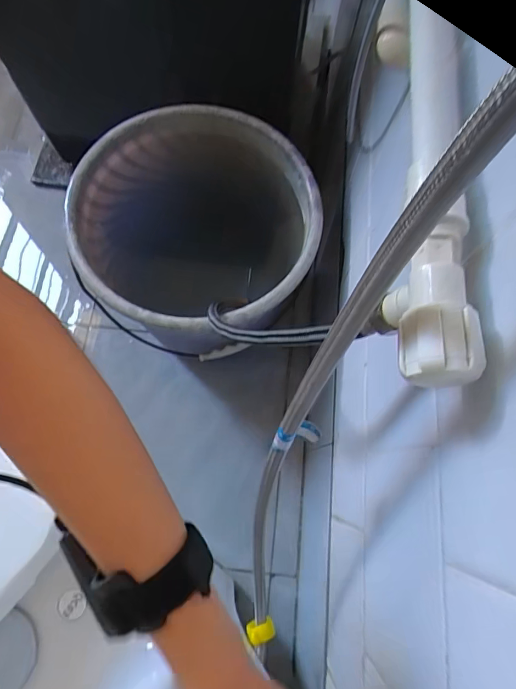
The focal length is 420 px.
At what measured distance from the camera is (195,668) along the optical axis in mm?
211

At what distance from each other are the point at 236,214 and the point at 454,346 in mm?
635

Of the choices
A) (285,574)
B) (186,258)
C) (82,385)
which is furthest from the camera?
(186,258)

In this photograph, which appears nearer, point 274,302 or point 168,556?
point 168,556

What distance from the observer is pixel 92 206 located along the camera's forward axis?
1.958 feet

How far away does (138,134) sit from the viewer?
23.79 inches

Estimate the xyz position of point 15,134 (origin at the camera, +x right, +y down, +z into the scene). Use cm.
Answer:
(-75.4, -65.1, 129.0)

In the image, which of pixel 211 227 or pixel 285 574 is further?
pixel 211 227

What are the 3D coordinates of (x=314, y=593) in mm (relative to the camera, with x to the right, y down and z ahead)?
(93, 412, 688)

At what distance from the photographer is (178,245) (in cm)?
92.4

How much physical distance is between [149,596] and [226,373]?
2.041 feet

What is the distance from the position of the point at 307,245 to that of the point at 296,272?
0.128 feet

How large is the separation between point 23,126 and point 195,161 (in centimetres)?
94.1

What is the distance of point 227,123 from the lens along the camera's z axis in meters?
0.609

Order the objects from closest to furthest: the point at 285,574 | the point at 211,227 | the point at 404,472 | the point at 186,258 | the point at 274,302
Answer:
the point at 404,472 < the point at 274,302 < the point at 285,574 < the point at 211,227 < the point at 186,258

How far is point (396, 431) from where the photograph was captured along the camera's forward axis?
30.9 cm

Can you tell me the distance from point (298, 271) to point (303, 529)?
464 mm

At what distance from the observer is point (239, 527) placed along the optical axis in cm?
74.4

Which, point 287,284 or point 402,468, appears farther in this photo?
point 287,284

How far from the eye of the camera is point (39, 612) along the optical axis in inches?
12.92

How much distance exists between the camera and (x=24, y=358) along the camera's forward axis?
0.620 feet

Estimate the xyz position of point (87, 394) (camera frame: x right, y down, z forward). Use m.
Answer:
(-0.086, 0.025, 0.208)

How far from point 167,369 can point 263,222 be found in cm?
34.4
